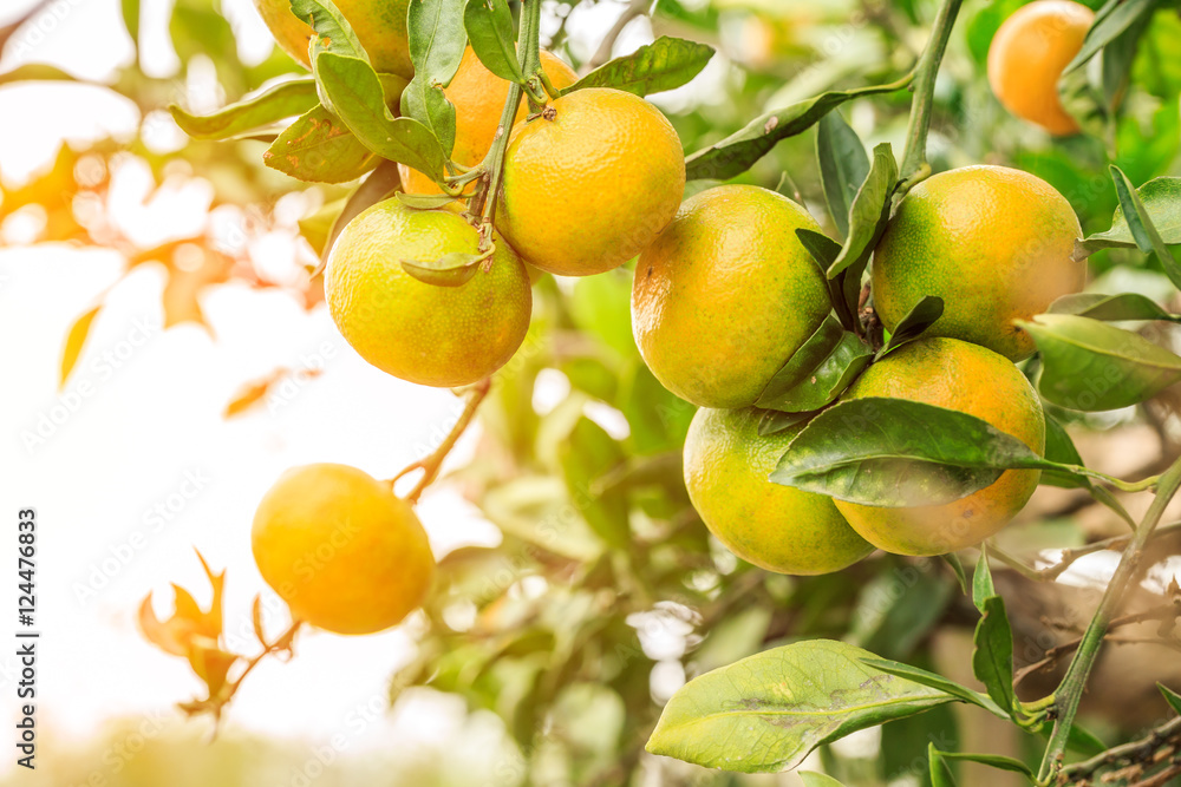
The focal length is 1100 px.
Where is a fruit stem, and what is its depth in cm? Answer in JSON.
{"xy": [447, 443], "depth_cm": 41.3}
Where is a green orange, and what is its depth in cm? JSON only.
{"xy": [726, 294], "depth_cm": 31.9}
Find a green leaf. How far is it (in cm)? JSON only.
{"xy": [782, 706], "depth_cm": 33.4}
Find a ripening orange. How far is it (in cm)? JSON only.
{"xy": [591, 182], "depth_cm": 29.4}
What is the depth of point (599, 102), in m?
0.30
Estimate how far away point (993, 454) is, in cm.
29.2
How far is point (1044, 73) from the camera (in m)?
0.53
